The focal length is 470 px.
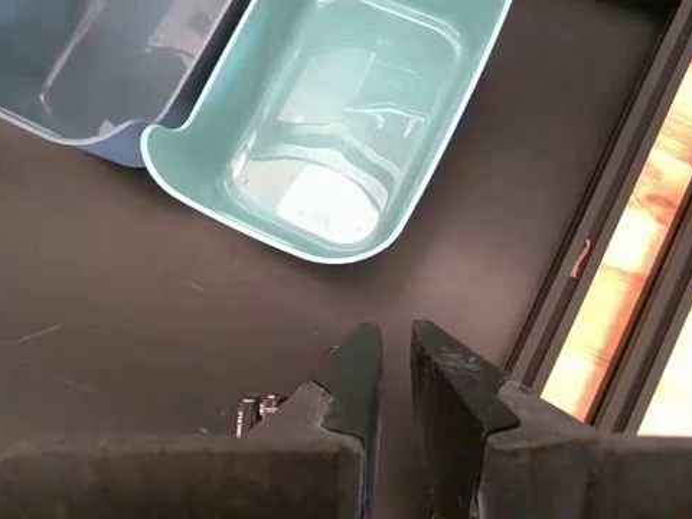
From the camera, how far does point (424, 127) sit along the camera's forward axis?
0.996 ft

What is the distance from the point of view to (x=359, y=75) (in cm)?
31.5

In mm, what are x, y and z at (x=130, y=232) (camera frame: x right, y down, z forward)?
(-146, -18, 316)

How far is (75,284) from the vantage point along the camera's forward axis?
12.36 inches

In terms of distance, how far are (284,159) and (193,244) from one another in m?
0.083

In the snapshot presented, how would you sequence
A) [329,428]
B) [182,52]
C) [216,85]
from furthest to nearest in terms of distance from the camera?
[182,52], [216,85], [329,428]

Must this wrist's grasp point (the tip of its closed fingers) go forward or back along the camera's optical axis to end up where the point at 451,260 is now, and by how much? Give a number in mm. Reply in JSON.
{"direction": "forward", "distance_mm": 186}

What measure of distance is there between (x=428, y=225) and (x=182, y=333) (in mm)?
174

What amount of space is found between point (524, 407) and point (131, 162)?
275 mm

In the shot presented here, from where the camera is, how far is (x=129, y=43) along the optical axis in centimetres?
33.8

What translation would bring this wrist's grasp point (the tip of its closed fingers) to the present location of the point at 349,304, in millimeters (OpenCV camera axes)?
(-8, 9, 187)

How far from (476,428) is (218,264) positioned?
265mm

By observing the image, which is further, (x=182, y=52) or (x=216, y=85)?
(x=182, y=52)

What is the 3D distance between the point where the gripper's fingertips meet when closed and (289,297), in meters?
0.197

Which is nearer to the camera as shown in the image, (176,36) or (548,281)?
(548,281)

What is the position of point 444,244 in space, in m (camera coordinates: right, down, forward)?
(0.063, -0.010, 0.297)

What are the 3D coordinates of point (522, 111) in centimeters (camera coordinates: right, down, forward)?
(11.6, -9.7, 30.7)

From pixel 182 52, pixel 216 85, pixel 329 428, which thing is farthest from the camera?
pixel 182 52

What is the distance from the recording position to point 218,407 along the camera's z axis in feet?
0.960

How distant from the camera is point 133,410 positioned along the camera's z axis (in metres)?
0.297

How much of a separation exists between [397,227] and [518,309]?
11.7 cm

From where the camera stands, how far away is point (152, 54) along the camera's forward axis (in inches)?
13.14

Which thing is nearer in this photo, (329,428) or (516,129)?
(329,428)

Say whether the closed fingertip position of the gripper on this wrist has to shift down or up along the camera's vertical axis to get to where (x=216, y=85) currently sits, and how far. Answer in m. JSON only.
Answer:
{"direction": "up", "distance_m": 0.121}

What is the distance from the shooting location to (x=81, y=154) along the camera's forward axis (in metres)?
0.329

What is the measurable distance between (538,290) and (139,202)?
269 millimetres

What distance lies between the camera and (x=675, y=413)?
26.0cm
